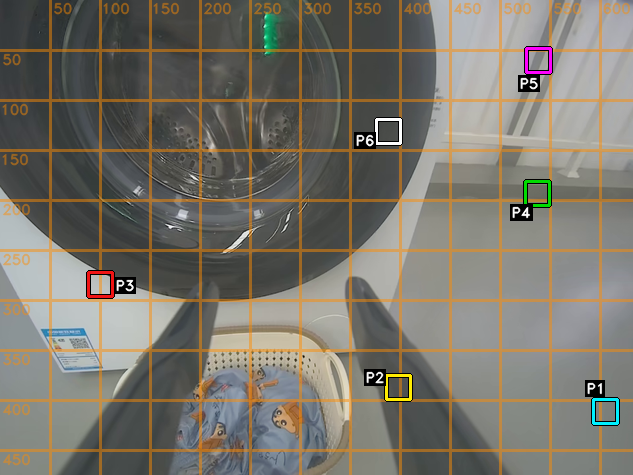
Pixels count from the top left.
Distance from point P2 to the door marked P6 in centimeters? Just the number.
35.2
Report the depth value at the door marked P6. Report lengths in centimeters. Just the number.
38.4
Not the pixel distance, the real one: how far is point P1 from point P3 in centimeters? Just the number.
93.8
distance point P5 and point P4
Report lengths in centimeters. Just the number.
55.1
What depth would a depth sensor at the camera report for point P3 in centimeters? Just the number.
45.5
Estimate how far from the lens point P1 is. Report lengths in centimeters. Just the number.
63.3
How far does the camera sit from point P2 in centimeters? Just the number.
7.4
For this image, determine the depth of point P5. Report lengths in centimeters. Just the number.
138.3
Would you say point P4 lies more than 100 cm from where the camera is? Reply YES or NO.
YES.
